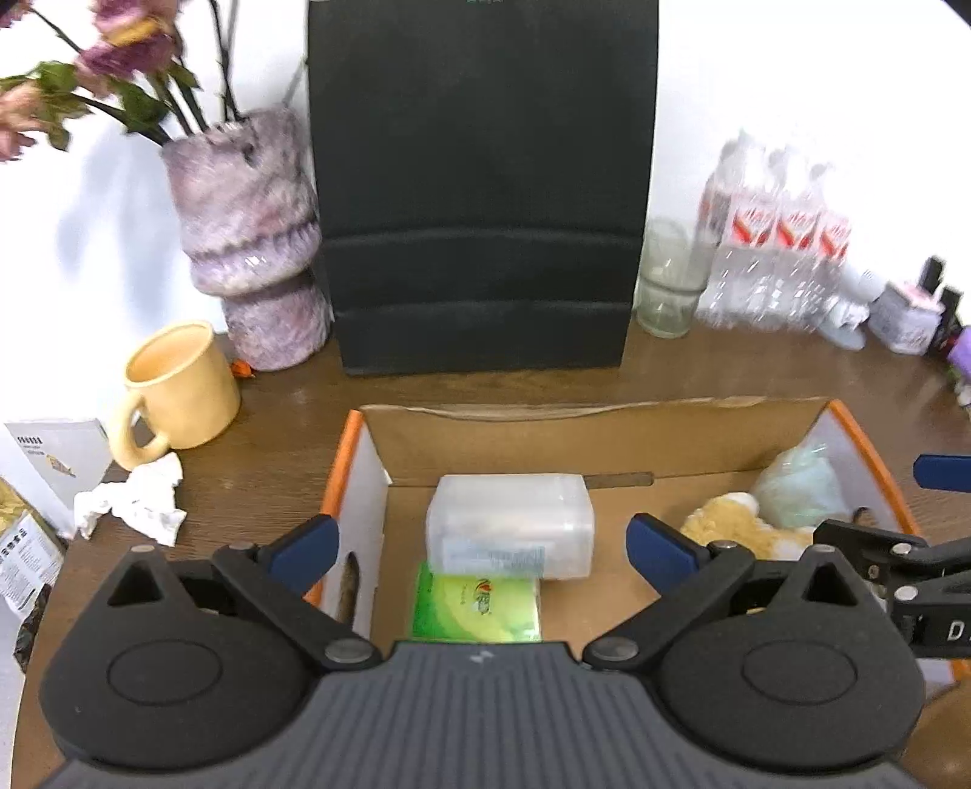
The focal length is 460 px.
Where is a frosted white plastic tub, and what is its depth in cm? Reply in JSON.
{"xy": [510, 525], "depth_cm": 22.7}
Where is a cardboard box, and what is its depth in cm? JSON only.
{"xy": [547, 419], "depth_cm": 26.7}
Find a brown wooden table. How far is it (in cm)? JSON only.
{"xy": [274, 437], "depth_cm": 34.8}
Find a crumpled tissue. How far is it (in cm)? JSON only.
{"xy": [137, 504], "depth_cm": 27.0}
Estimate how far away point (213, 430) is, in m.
0.344
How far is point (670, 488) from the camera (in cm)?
29.8
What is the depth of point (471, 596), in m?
0.223
